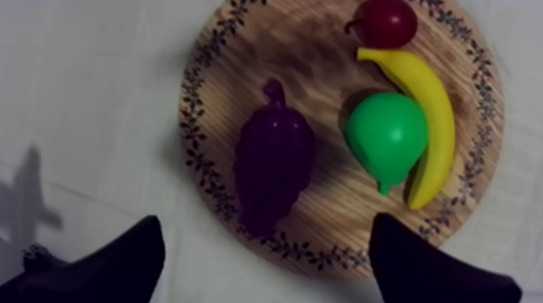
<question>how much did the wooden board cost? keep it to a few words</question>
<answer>Can't tell from the photo</answer>
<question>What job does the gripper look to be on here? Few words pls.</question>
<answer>Probably picking up toy fruit</answer>
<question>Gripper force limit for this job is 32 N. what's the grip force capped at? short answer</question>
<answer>32 N</answer>
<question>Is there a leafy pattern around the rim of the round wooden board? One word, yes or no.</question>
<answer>Yes</answer>
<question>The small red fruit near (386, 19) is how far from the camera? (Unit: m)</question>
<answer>It's 0.230 m away.</answer>
